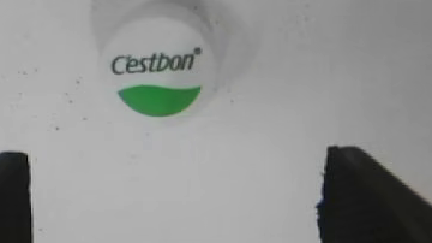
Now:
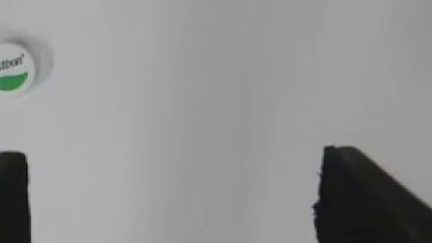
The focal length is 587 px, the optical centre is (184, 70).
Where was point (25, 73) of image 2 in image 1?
[200, 85]
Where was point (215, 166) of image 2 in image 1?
out of view
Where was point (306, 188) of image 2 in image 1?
out of view
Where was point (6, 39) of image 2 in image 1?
out of view
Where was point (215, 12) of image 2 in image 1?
out of view
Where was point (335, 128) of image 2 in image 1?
out of view
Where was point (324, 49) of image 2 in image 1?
out of view
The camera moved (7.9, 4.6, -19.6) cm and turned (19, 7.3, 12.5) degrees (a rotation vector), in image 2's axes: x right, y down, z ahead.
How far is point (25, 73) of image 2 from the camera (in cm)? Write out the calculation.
Same point in image 1: (200, 85)
Lens distortion: small
Corrected for the turn = (200, 85) rotated by (-19, -7.3, -12.5) degrees = (149, 293)
Shift in y = 293 - 73 = 220 px
Pixels from centre = 293 - 70 = 223 px
Depth = (focal length × move down - pixels from centre × move ahead) / shift = (587 × 4.6 - 223 × (-19.6)) / 220 = (2700.2 - (-4370.8)) / 220 = 7071 / 220 = 32.1 cm
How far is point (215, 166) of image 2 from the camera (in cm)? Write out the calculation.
Same point in image 1: out of view, so can't triangulate
Depth by eye ≈ 34.0 cm
